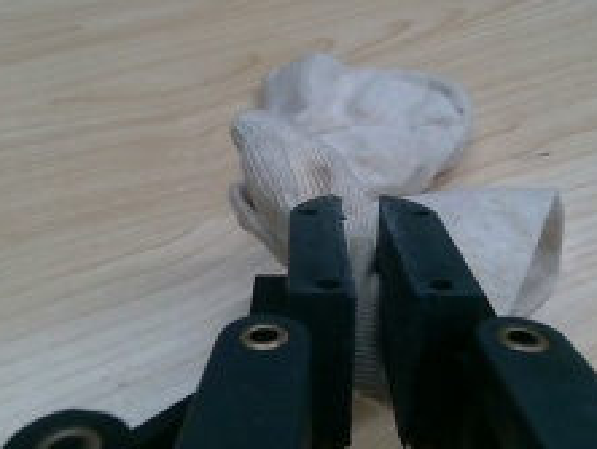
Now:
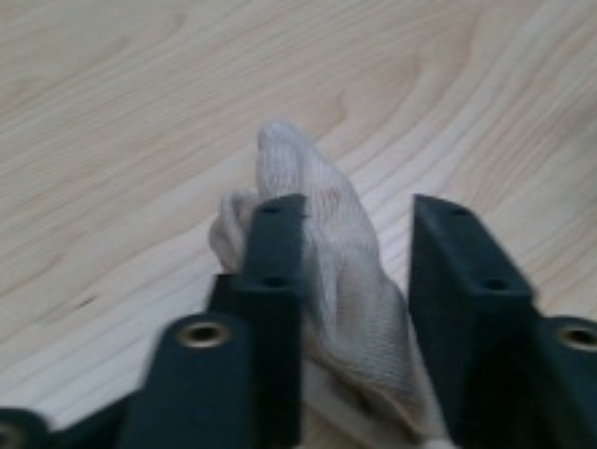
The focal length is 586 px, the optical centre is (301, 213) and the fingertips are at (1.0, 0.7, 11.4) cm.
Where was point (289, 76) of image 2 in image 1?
out of view
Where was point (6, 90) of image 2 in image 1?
[446, 13]
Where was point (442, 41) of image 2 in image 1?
out of view
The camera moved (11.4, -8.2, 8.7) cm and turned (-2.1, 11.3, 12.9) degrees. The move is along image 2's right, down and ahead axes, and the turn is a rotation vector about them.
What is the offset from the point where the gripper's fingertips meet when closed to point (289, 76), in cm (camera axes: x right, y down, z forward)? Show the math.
In image 1: out of view, so can't triangulate
Depth ≈ 26.6 cm
Right of the camera = (x - centre x) · depth / focal length = (289 - 301) · 26.6 / 586 = -0.5 cm
Down from the camera = (y - centre y) · depth / focal length = (76 - 213) · 26.6 / 586 = -6.2 cm
From the fingertips = (right, down, depth) - fingertips = (-0.5, -6.2, 26.6) - (1.0, 0.7, 11.4) = (-1.5, -6.9, 15.2) cm
Between the fingers? no
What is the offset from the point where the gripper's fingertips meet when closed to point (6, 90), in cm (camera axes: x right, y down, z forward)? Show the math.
In image 1: (446, 13)
Lens distortion: small
With the camera's turn undone = (446, 13) rotated by (2.1, -11.3, -12.9) degrees = (280, -21)
Parallax in x = 280 - 6 = 274 px
Pixels from centre = 280 - 301 = -21 px
Depth = (focal length · move right - pixels from centre · move ahead) / parallax = (586 · 11.4 - (-21) · 8.7) / 274 = (6680.4 - (-182.7)) / 274 = 6863.1 / 274 = 25.0 cm
Right of the camera = (x - centre x) · depth / focal length = (6 - 301) · 25.0 / 586 = -12.6 cm
Down from the camera = (y - centre y) · depth / focal length = (90 - 213) · 25.0 / 586 = -5.2 cm
From the fingertips = (right, down, depth) - fingertips = (-12.6, -5.2, 25.0) - (1.0, 0.7, 11.4) = (-13.6, -5.9, 13.6) cm
Between the fingers? no
